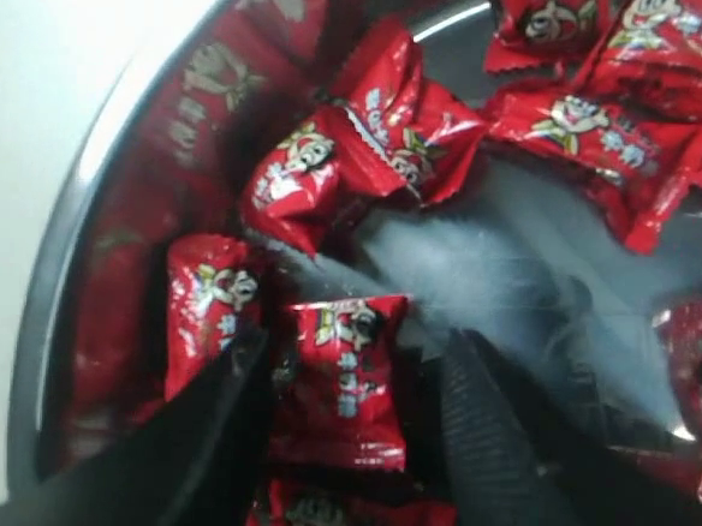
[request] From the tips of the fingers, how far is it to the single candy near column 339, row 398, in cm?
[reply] 0.7 cm
